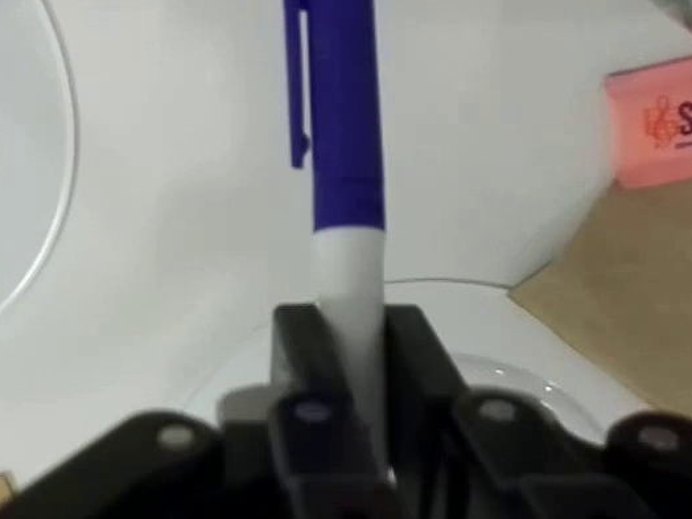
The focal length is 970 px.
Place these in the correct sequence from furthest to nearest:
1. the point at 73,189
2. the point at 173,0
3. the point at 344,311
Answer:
the point at 73,189 > the point at 173,0 > the point at 344,311

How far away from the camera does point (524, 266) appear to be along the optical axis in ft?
1.021

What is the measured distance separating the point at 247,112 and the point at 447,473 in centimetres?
16.9

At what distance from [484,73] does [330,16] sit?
11.9 cm

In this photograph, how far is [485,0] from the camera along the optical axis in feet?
0.906

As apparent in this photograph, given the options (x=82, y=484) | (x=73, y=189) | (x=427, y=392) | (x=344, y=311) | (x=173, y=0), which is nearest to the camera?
(x=82, y=484)

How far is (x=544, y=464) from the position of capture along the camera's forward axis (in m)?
0.122

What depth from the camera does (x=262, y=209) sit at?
0.297m

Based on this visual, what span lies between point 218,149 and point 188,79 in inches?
0.90

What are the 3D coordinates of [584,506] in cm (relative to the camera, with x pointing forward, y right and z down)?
(10.6, 2.4, 2.6)

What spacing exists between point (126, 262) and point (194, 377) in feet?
0.155

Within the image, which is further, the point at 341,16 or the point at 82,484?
the point at 341,16

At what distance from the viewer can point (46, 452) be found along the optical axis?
1.081 ft

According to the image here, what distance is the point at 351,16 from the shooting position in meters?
0.173

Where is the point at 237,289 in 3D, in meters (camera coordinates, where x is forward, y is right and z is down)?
(0.307, -0.035, 0.010)

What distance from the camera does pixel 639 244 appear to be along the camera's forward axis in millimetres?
309

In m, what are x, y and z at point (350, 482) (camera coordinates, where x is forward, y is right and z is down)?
(0.106, 0.000, 0.024)

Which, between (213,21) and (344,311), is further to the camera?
(213,21)

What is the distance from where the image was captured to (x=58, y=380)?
0.317m

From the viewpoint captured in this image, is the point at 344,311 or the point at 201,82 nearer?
the point at 344,311

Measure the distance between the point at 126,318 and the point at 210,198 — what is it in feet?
0.167

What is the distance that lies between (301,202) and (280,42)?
49 millimetres

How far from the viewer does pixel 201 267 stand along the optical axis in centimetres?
30.3
